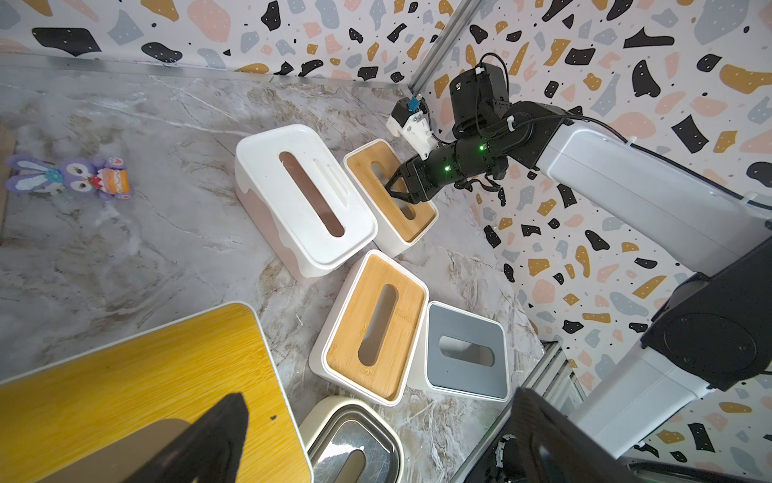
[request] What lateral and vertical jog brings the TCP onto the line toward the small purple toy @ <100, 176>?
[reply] 316 millimeters to the left and 21 millimeters up, roughly.
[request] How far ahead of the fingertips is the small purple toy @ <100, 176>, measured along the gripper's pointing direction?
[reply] About 246 millimeters.
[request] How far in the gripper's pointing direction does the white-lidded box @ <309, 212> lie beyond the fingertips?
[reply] Around 274 millimeters to go.
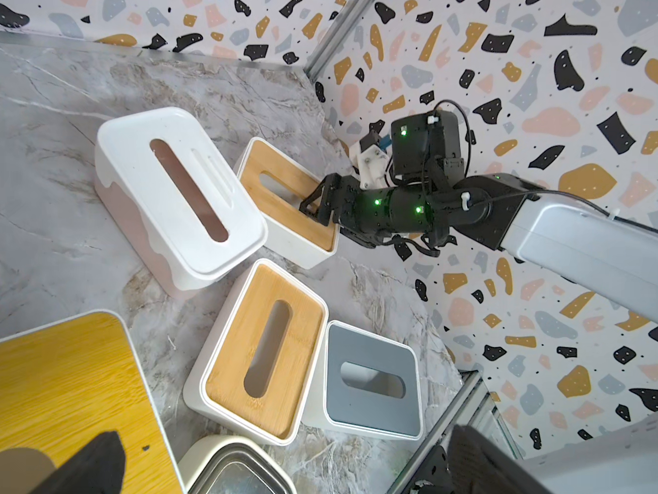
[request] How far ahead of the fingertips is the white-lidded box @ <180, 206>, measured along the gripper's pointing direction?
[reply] About 277 millimeters.
